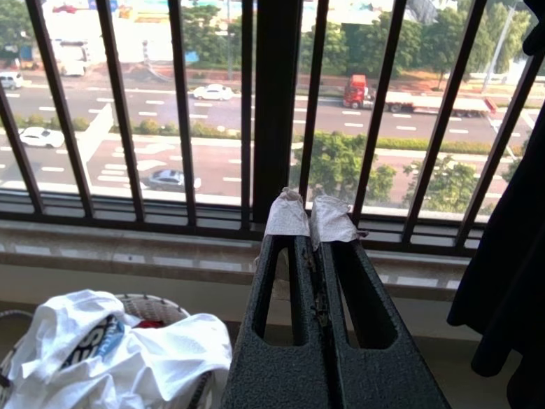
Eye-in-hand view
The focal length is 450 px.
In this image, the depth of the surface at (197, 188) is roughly 108.2 centimeters.
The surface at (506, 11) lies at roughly 77.9 centimeters from the camera.
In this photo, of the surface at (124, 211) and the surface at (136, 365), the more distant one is the surface at (124, 211).
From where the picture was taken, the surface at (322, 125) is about 93.5 centimeters away.
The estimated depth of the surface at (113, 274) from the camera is 109.1 centimeters.
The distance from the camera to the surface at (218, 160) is 103.1 centimeters.
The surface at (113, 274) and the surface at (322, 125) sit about 60.6 centimeters from each other.
